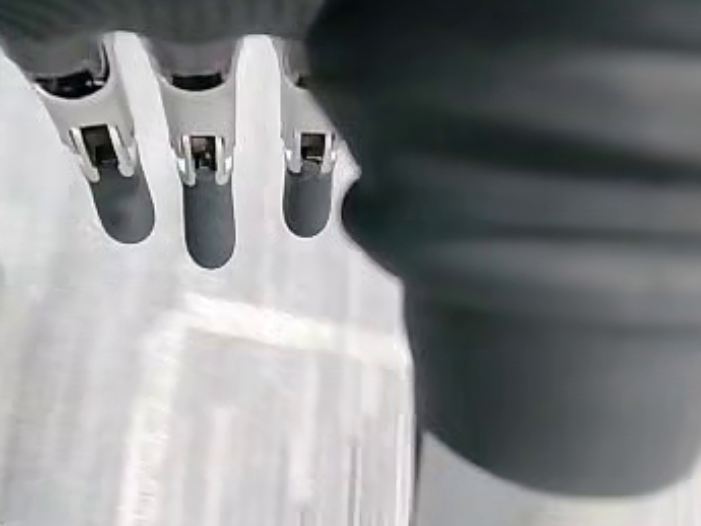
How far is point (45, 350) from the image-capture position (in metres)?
0.508

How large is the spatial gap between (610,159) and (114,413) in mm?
564

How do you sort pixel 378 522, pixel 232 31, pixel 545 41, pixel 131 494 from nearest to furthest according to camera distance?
1. pixel 545 41
2. pixel 232 31
3. pixel 131 494
4. pixel 378 522

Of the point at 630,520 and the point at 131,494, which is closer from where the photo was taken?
the point at 630,520

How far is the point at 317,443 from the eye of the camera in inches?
27.07

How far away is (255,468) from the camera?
0.627m

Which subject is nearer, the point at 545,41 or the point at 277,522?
the point at 545,41

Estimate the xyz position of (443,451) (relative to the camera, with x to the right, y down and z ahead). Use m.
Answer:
(0.010, 0.020, 0.065)

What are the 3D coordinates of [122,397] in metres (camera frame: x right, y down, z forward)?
(-0.216, 0.127, 0.547)

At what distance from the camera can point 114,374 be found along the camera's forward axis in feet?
1.789

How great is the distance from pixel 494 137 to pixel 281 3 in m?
0.027

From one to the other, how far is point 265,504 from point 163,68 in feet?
1.994

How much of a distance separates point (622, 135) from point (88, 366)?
55.8cm

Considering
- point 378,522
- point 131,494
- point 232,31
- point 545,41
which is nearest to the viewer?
point 545,41

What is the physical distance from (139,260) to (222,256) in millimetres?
432

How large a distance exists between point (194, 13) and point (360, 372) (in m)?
0.705

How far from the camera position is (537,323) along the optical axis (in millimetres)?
53

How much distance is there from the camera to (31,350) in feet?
1.639

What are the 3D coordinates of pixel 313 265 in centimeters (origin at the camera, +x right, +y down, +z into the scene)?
(-4.5, 0.3, 73.7)

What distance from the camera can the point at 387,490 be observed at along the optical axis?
2.441ft

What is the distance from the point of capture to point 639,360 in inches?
2.14

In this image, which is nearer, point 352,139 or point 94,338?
point 352,139

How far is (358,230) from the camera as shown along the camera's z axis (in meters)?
0.059
